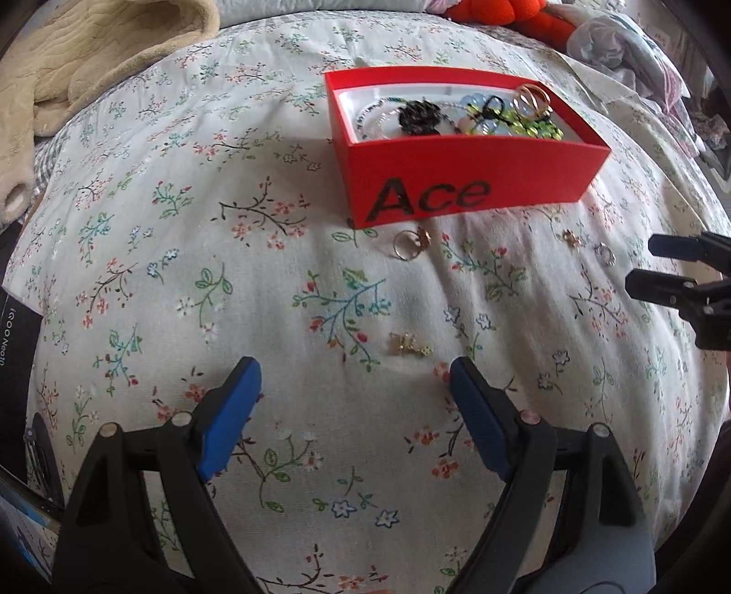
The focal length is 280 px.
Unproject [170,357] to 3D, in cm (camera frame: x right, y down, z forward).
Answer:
(-9.1, 3.5, 11.5)

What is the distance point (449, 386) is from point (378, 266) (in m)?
0.07

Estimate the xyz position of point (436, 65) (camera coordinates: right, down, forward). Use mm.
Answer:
(117, -313, 290)

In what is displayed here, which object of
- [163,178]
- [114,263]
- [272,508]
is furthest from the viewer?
[163,178]

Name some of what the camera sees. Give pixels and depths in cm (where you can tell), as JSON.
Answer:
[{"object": "small gold charm", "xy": [409, 346], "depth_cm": 12.2}, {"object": "dark box", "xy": [18, 338]}, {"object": "gold ring", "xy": [408, 247]}, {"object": "red box", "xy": [466, 183], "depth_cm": 13.1}]

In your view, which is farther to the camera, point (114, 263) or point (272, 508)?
point (114, 263)

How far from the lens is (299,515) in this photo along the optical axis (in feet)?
0.27

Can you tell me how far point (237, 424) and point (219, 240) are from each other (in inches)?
3.94

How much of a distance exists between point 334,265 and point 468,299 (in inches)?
2.75

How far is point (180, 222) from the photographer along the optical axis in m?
0.15

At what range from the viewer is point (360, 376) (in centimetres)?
11.6

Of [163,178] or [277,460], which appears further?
[163,178]

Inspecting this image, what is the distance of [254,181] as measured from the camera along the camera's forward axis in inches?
6.42

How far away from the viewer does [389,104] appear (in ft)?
0.49

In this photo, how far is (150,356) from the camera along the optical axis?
4.49 inches

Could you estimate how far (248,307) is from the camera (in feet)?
0.43

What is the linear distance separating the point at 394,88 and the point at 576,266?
0.539 ft

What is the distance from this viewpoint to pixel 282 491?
8.9 centimetres
